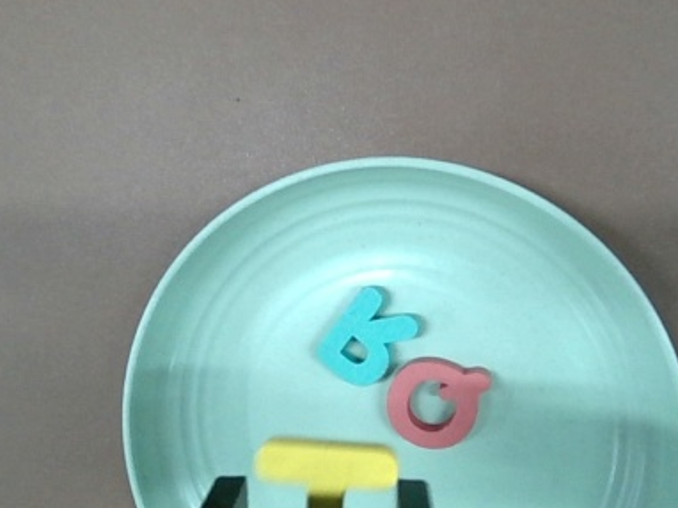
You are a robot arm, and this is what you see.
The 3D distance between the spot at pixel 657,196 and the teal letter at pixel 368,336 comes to 11.2 centimetres.
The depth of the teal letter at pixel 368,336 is 24.9 centimetres.
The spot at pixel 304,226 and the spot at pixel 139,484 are 11.6 centimetres apart.
